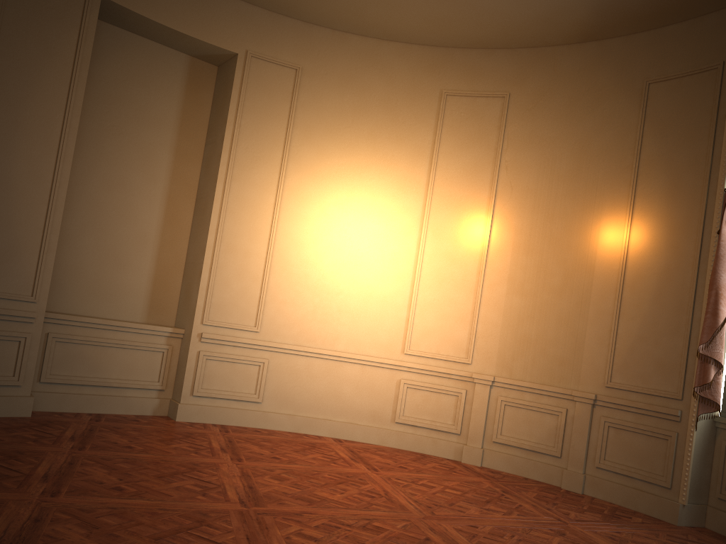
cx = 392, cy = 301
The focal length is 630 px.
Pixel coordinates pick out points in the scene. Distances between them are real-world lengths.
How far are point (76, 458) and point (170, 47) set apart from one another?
14.0ft

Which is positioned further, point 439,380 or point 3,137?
point 439,380

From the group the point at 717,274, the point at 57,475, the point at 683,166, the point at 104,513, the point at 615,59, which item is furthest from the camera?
the point at 615,59

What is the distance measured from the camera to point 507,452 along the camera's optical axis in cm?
608

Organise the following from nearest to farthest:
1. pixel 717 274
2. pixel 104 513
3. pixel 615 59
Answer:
pixel 104 513, pixel 717 274, pixel 615 59

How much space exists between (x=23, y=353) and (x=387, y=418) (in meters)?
3.37

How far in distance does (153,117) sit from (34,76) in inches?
52.4

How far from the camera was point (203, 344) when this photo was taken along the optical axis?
6258mm

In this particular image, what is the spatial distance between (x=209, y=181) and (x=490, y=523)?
4357 millimetres

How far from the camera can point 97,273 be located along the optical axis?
6.15m

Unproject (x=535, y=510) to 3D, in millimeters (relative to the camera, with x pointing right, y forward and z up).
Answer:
(1078, 4719, -1573)

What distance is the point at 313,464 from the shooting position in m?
5.15

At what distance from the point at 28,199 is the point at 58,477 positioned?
260cm

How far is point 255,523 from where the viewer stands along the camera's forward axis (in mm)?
3489

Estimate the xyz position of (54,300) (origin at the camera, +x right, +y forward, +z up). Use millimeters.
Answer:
(-3180, 5931, 3)

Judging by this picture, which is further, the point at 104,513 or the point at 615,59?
the point at 615,59

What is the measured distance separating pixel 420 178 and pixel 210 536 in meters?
4.43

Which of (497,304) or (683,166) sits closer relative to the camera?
(683,166)

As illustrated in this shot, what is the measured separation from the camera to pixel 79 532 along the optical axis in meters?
2.98

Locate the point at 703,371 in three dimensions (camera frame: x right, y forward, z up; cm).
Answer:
(241, 487, -55)

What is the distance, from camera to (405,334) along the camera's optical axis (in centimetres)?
654

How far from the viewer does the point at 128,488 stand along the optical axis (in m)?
3.77

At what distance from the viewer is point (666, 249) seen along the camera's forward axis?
5.36 meters
